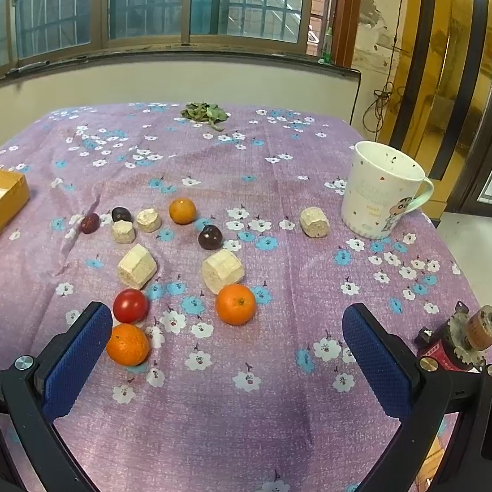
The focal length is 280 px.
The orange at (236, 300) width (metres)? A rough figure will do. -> 0.03 m
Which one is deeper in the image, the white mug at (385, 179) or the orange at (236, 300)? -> The white mug
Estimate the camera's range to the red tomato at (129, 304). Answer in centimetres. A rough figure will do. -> 21 cm
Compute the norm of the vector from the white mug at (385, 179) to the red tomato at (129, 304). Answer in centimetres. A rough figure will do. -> 29 cm
